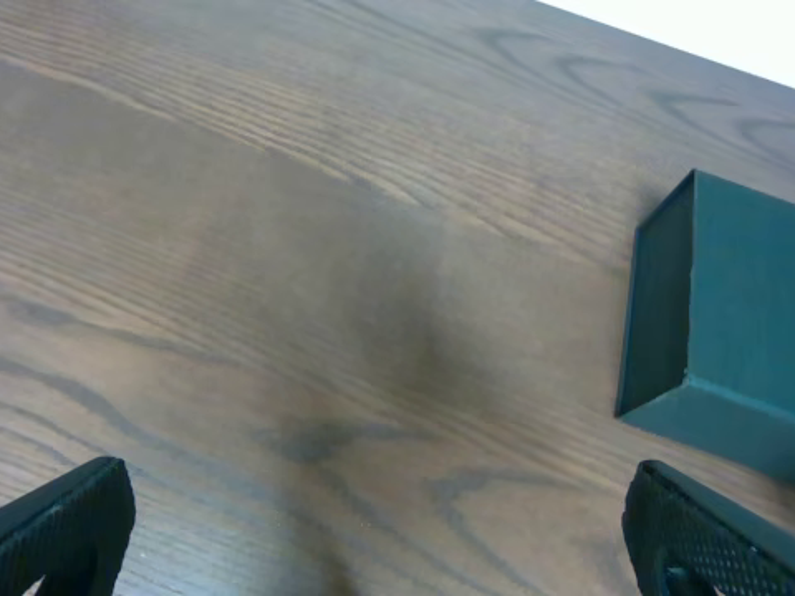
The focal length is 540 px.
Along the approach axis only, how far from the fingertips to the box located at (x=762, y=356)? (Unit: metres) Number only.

0.206

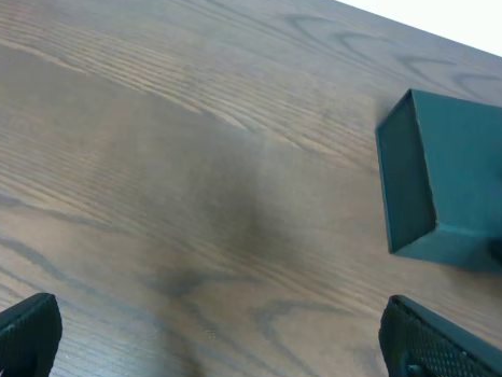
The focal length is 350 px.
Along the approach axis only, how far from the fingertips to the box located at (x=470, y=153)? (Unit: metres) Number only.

0.277

